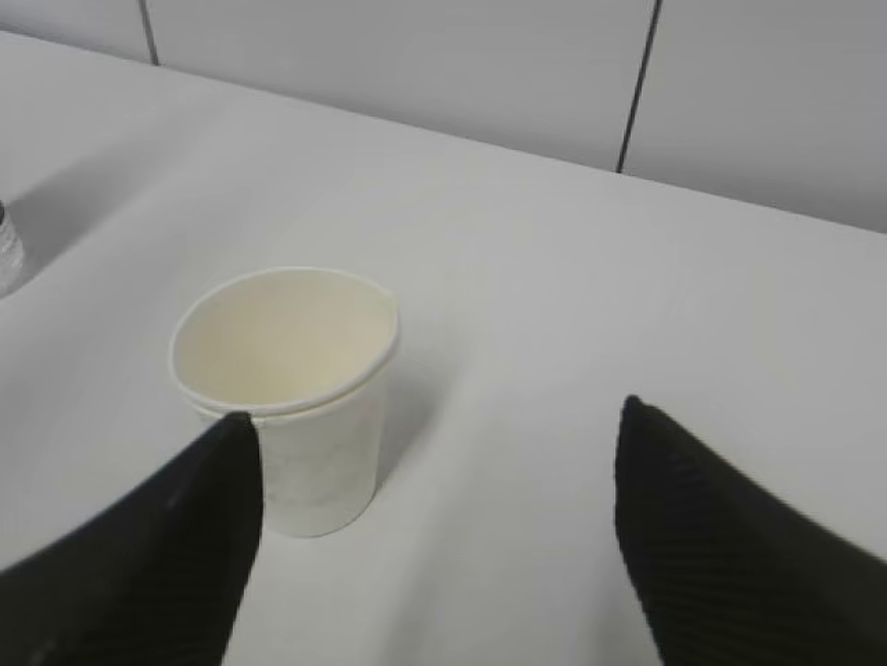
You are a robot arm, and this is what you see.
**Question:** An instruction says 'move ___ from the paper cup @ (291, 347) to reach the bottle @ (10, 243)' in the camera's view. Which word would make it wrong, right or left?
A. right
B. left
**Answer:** A

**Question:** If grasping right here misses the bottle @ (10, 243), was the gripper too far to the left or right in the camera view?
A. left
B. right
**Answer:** B

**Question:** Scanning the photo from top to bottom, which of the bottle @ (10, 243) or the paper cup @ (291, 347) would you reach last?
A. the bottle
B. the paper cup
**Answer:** B

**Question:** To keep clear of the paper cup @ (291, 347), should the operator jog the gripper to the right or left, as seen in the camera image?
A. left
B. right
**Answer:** B

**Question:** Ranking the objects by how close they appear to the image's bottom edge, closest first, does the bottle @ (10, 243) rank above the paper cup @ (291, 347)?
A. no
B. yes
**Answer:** A

